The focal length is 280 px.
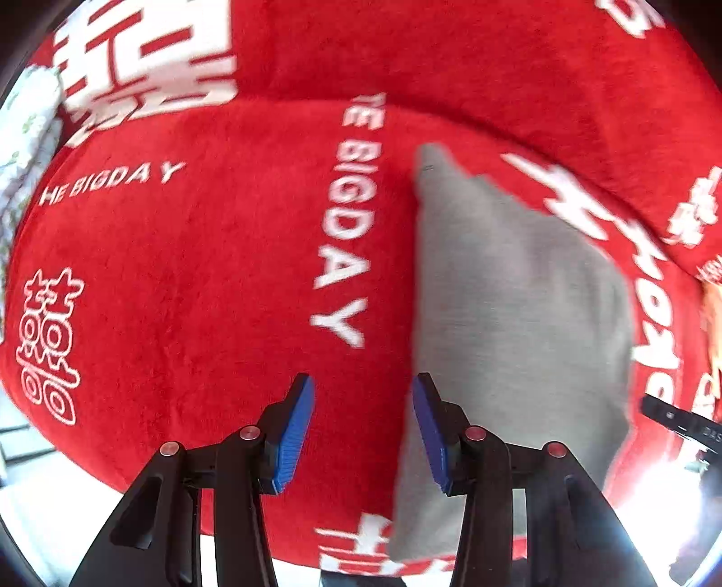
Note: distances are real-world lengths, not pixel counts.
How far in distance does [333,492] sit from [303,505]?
1.01 inches

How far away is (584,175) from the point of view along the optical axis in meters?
0.27

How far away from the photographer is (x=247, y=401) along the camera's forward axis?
17.3 cm

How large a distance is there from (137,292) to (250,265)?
10.9 cm

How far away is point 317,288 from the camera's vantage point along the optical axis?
193mm

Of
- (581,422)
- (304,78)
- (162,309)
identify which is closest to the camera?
(581,422)

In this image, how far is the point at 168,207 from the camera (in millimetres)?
198

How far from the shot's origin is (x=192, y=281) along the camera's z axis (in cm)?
19.0

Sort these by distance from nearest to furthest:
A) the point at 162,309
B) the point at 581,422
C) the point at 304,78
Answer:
the point at 581,422, the point at 162,309, the point at 304,78

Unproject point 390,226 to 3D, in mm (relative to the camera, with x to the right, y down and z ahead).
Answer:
(22, -65, 213)

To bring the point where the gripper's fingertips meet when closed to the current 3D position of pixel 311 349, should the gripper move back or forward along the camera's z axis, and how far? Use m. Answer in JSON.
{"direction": "forward", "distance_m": 0.053}

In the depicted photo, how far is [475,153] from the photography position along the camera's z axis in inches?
9.31

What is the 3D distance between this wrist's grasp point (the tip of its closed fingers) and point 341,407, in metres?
0.06

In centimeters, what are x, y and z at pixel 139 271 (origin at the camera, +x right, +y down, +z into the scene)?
(-19.2, -3.1, 18.0)

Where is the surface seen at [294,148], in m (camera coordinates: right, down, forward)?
(-0.064, -0.149, 0.223)

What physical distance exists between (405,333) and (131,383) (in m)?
0.23

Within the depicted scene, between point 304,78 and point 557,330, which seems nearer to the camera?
point 557,330

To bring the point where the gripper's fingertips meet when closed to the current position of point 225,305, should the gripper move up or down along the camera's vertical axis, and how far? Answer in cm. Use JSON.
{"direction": "up", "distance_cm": 3.7}

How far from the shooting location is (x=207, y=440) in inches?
6.61

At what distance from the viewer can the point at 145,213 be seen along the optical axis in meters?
0.19

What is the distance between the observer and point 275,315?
18.6cm

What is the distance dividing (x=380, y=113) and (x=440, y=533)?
357 mm

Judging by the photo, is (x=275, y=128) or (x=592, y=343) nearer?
(x=592, y=343)

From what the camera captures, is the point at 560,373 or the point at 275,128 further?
the point at 275,128

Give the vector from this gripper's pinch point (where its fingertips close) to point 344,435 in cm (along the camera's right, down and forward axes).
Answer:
(-1.3, 5.2, 4.4)

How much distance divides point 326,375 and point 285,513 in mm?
113

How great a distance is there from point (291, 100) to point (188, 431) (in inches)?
13.12
